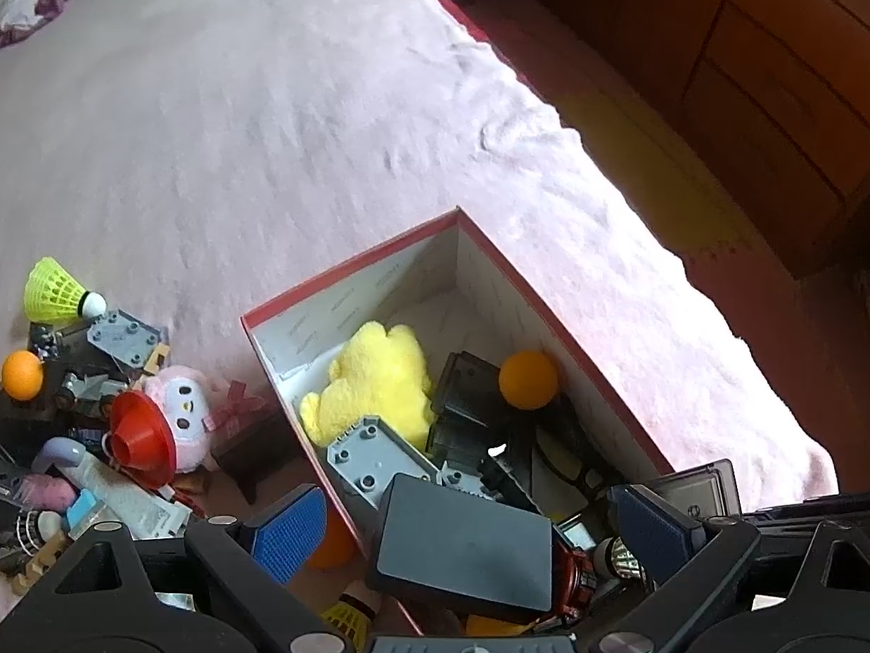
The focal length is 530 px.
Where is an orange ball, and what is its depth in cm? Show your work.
Pixel: (528, 378)
Edges: (497, 380), (560, 380)
Size in pixels = 560 - 497 = 63 px
Physical size ~ 4.2 cm
Depth = focal length * physical size / size in pixels = 530 * 4.2 / 63 = 35.3 cm
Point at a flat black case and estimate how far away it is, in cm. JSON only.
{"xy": [463, 546], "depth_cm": 24.8}
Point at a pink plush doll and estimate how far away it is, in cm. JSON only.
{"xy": [182, 409], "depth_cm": 31.2}
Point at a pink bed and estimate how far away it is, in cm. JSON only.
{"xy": [217, 117], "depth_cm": 52.6}
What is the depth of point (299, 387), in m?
0.380
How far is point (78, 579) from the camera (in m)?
0.069
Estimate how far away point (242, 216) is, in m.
0.457
